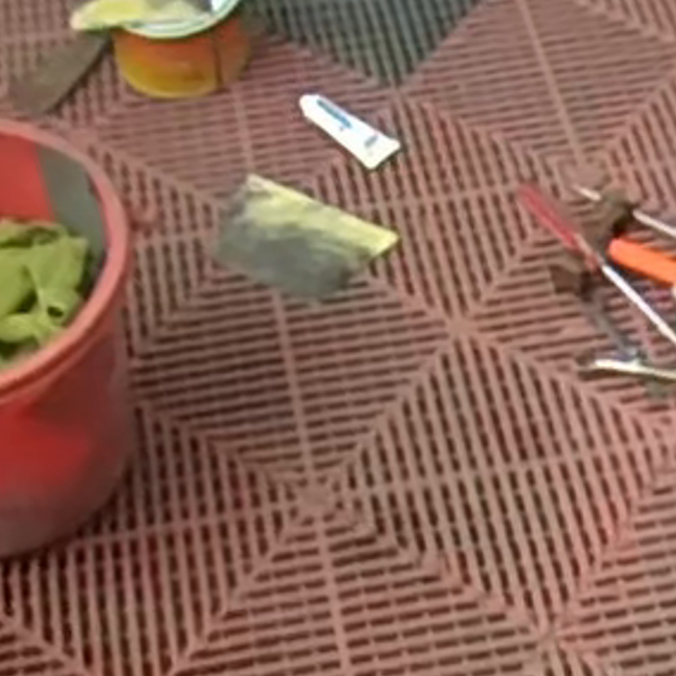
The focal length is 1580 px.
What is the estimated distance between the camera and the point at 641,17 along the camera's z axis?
59.82 inches

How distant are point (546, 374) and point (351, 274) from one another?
0.206 metres

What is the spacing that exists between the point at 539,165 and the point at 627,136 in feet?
0.283

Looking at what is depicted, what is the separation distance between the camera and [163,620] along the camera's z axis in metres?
1.138

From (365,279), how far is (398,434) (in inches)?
6.83

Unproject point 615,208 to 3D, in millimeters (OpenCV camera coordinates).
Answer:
(236, -110, 1331)

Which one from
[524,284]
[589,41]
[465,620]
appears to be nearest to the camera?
[465,620]

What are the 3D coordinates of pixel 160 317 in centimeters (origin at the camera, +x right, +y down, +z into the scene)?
(-14.9, -1.7, 133.7)

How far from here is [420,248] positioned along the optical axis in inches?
53.15

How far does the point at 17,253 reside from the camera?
3.758ft

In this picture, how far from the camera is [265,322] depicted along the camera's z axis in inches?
52.58

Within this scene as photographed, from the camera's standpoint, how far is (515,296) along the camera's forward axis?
1.303 metres

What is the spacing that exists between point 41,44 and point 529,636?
0.832 m

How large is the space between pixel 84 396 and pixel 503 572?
328mm

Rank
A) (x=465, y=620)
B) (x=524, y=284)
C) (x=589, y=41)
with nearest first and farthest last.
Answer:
1. (x=465, y=620)
2. (x=524, y=284)
3. (x=589, y=41)

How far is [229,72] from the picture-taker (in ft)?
4.912

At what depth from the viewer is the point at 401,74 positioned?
4.962ft

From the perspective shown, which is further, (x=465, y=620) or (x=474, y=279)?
(x=474, y=279)

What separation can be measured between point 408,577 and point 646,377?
0.252 meters

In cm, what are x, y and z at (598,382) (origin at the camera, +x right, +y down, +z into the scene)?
(20.4, 3.5, 122.7)

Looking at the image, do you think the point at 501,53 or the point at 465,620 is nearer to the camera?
the point at 465,620

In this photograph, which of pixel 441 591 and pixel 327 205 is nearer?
pixel 441 591

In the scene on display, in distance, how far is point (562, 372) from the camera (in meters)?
1.241
